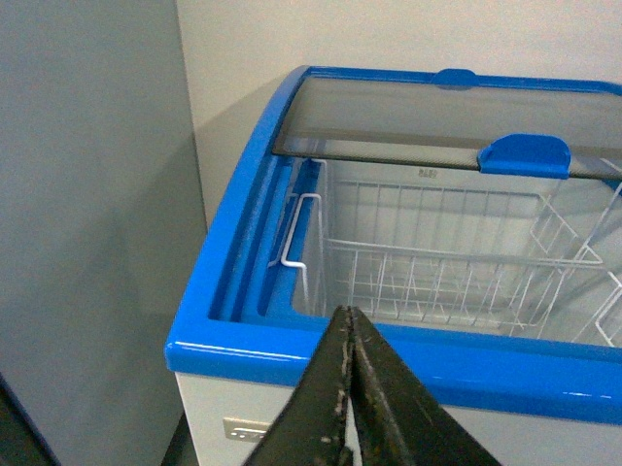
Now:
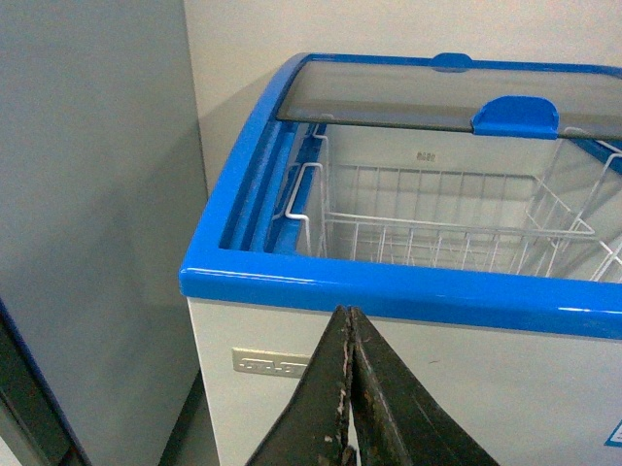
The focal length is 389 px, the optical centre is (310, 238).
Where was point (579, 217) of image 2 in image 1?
[587, 244]
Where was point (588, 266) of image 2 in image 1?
[596, 294]
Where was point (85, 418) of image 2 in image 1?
[75, 452]
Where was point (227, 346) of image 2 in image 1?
[219, 416]
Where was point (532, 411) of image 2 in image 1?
out of view
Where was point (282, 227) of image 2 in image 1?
[277, 276]
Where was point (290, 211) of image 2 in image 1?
[286, 256]
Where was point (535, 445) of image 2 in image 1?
out of view
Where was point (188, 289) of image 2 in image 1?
[175, 364]
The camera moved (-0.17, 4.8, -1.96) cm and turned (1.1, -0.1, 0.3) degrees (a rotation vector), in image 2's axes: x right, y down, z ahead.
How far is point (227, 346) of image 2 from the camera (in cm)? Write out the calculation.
In image 1: (219, 416)
Lens distortion: small
With the camera's turn undone = (219, 416) rotated by (-1.1, 0.1, -0.3) degrees = (220, 426)
Parallax in y = 426 - 346 = 80 px
Pixels from centre = 426 - 238 = 188 px
Depth = (focal length * move down - pixels from centre * move ahead) / parallax = (389 * 4.8 - 188 * (-1.96)) / 80 = (1867.2 - (-368.48)) / 80 = 2235.68 / 80 = 27.9 cm
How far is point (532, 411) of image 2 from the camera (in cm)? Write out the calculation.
In image 1: out of view, so can't triangulate
Estimated depth ≈ 27.8 cm
